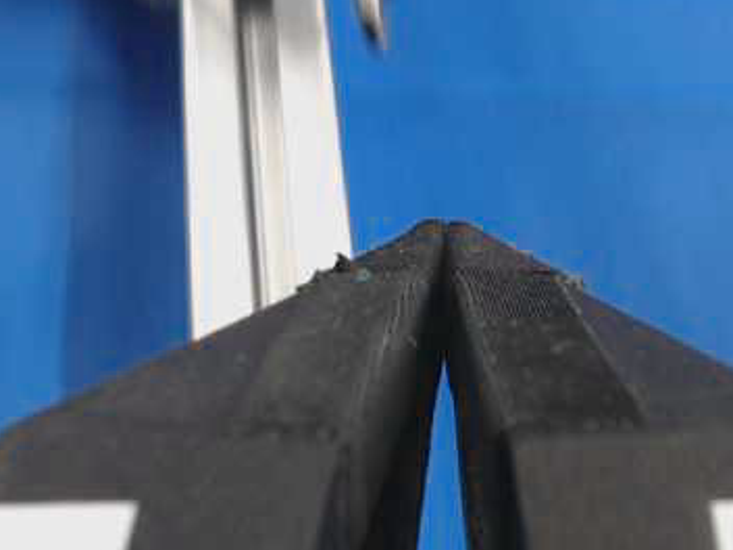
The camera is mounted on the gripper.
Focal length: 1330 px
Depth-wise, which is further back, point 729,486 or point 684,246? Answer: point 684,246
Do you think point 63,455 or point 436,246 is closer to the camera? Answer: point 63,455
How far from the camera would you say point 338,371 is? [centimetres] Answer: 9.3 centimetres
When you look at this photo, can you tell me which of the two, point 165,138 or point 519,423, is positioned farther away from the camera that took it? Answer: point 165,138
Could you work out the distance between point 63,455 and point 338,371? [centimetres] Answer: 2.3 centimetres
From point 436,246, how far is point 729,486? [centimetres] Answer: 7.8 centimetres
